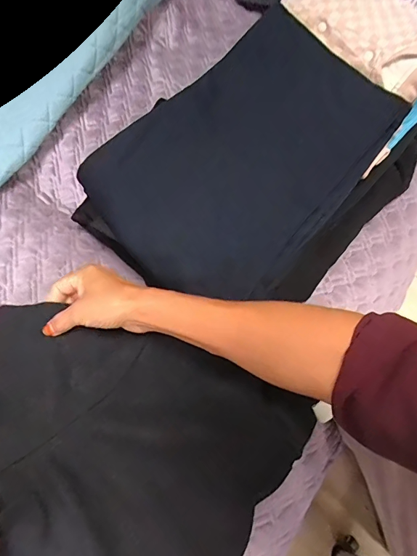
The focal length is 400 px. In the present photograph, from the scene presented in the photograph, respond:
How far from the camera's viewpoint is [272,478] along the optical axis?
41.6 cm

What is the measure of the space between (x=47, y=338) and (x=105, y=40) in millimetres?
459

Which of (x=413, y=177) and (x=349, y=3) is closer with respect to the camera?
(x=349, y=3)

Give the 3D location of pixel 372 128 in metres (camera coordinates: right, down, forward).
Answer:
(0.200, -0.183, 0.494)

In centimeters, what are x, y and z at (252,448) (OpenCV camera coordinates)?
(4.6, 17.9, 42.3)

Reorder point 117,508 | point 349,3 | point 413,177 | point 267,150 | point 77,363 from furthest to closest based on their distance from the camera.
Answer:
point 413,177 > point 349,3 > point 267,150 > point 77,363 > point 117,508

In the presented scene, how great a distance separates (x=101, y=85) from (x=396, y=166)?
497 millimetres

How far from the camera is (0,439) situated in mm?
398

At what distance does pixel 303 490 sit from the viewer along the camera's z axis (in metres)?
0.469

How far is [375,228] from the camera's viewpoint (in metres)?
0.593

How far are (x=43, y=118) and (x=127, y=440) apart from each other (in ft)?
1.503

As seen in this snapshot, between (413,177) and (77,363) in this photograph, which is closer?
(77,363)

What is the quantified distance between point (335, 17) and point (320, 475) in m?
0.596

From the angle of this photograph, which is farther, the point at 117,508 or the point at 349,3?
the point at 349,3

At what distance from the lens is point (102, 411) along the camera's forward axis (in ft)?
1.400

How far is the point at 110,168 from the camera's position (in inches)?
19.67

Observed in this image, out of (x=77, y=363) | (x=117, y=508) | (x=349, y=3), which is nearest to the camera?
(x=117, y=508)

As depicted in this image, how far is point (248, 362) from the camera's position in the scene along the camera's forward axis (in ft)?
1.223

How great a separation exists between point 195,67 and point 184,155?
0.954ft

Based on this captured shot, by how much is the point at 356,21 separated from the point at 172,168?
0.320 m

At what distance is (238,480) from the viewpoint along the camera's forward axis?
41.5 cm

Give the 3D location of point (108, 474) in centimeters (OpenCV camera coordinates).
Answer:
(-10.1, 19.8, 40.8)

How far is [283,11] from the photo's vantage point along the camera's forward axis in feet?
1.641
